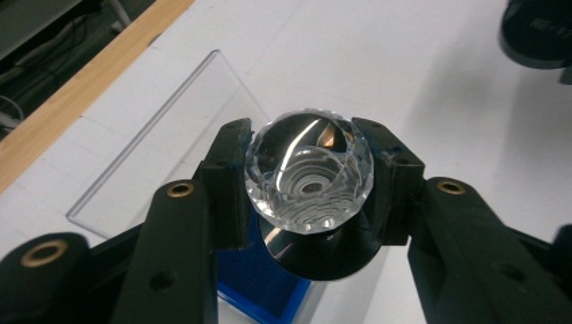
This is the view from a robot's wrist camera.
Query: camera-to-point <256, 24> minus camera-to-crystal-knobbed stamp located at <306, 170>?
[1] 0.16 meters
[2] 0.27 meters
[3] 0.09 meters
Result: 2
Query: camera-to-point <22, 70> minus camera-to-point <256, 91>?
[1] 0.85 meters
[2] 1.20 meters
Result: 2
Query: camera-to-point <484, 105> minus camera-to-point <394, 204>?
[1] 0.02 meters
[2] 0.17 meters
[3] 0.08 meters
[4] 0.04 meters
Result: 2
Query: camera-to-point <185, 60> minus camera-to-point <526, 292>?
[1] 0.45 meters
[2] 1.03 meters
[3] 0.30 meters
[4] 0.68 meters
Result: 3
